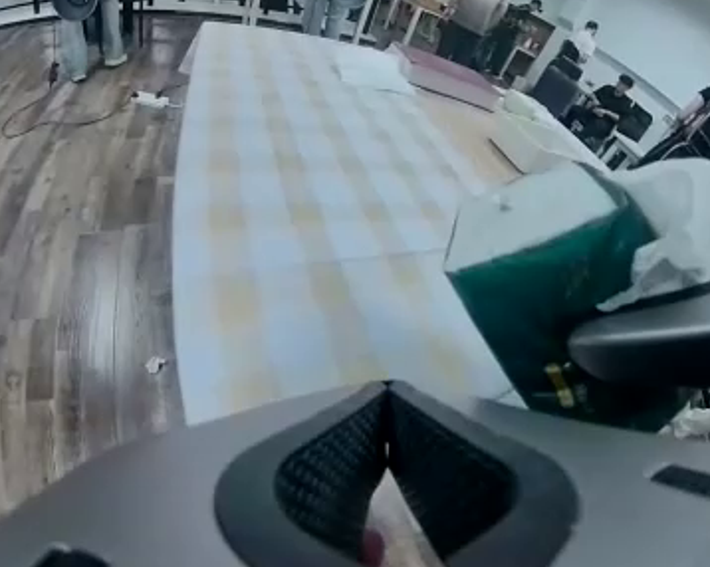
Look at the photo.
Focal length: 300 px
Q1. I want to know how far the point at (x=435, y=238) is from the camera. Answer in cm. Use a full sentence.
A1. Seen from the camera, the point at (x=435, y=238) lies at a depth of 28.2 centimeters.

Q2. Estimate the true distance between the pack seen at (x=548, y=298) and the point at (x=294, y=44). Answer in cm. Use a full sentence.
A2. A straight line from the pack seen at (x=548, y=298) to the point at (x=294, y=44) would be 66.6 centimeters long.

Q3. How far is the pack seen at (x=548, y=298) from where the picture was taken (cm)? Use a full sentence.
A3. The pack seen at (x=548, y=298) has a depth from the camera of 10.1 centimeters.

Q4. Report the depth value at the point at (x=219, y=197). Answer in cm. Use a full sentence.
A4. In camera coordinates, the point at (x=219, y=197) has a depth of 23.3 centimeters.

Q5. distance from the point at (x=131, y=308) to the point at (x=435, y=238) (cm)? Use a full sentence.
A5. The distance of the point at (x=131, y=308) from the point at (x=435, y=238) is about 93.9 centimeters.

Q6. what is distance of the point at (x=294, y=44) to the camera
Answer in cm. Use a full sentence.
A6. The depth of the point at (x=294, y=44) is 49.7 centimeters.

Q7. The point at (x=131, y=308) — depth (cm)? Use a full sentence.
A7. In this image, the depth of the point at (x=131, y=308) is roughly 82.3 centimeters.

Q8. How far away from the viewer does the point at (x=385, y=108) sit (cm)? Use a full sentence.
A8. The camera sees the point at (x=385, y=108) at a depth of 43.4 centimeters.

